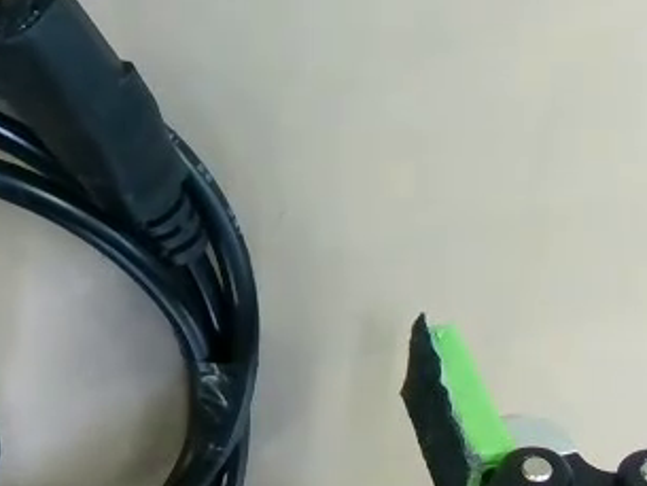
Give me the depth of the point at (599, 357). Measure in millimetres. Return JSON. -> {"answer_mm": 208}
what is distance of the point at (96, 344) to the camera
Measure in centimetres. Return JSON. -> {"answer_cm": 16.3}
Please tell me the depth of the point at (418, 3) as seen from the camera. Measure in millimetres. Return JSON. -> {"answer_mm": 156}
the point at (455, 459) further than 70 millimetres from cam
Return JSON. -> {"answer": true}
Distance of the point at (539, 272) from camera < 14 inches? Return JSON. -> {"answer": true}
